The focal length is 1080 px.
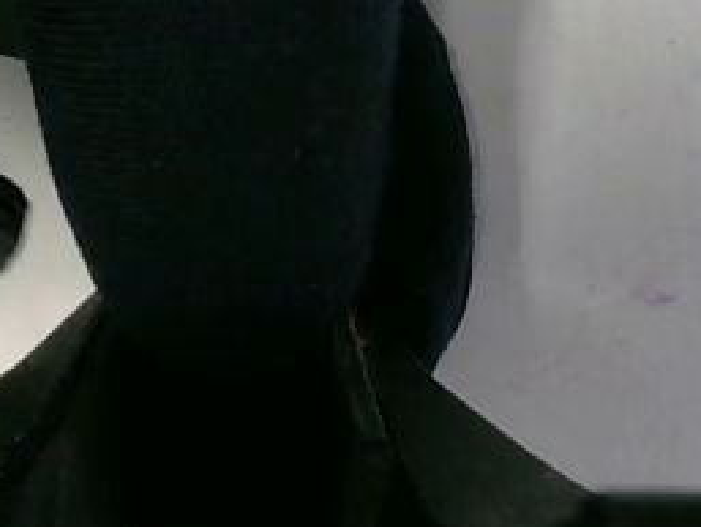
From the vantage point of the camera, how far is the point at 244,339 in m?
0.117

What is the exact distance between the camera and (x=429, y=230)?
0.464ft

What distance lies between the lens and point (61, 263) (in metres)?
0.180

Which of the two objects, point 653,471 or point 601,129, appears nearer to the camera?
point 601,129

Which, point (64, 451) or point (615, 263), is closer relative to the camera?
point (64, 451)

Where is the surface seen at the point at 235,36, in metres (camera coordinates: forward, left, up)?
(0.099, 0.011, 0.021)

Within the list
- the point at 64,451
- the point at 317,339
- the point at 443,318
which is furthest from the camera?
the point at 443,318

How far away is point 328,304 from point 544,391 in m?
0.055

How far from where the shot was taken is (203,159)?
0.105 m

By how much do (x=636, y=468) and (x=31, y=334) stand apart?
0.104m

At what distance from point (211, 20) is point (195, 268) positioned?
0.027 m

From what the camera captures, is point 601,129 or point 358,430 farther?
point 601,129

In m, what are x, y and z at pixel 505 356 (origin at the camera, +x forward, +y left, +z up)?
(0.162, -0.023, -0.013)

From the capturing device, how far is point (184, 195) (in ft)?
0.351

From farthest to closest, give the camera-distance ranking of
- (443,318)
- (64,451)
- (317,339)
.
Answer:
(443,318) > (317,339) > (64,451)

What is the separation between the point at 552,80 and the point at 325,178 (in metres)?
0.043

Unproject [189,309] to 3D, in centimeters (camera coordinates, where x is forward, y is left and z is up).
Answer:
(11.4, 1.7, -0.5)

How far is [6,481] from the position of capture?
8.0cm

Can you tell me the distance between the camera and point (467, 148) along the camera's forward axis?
0.145m

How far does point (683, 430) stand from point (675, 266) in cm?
2.7

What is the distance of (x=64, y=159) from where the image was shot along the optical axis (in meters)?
0.111

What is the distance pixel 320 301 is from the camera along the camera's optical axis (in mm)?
119
